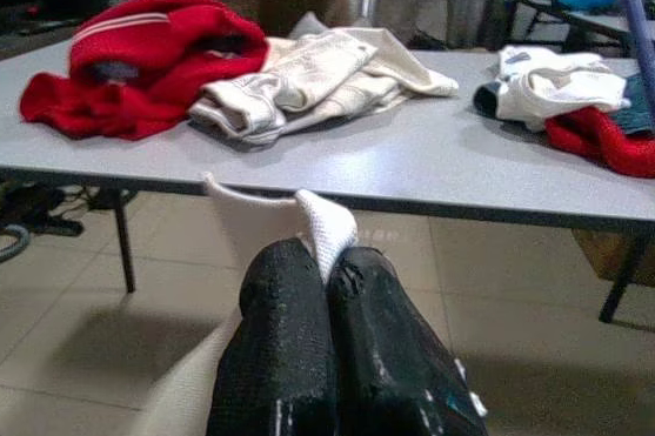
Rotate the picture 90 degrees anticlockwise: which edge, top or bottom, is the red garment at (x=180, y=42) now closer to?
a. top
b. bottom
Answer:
b.
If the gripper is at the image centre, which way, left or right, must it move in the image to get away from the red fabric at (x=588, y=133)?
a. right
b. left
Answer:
b.
